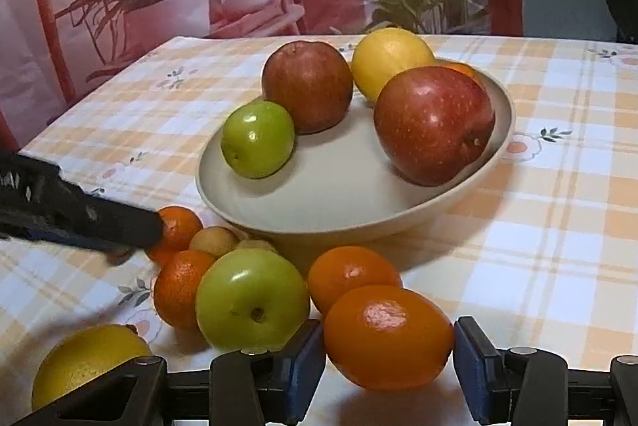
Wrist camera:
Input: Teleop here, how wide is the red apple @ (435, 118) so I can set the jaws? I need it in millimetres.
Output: 60 mm wide.
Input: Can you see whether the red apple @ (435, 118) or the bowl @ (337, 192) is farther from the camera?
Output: It's the bowl.
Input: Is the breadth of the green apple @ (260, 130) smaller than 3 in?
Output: yes
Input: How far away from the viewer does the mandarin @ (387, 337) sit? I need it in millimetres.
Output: Depth: 129 mm.
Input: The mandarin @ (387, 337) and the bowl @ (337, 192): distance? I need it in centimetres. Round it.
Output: 16 cm or so.
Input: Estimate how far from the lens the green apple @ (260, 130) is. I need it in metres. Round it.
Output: Maybe 0.28 m.
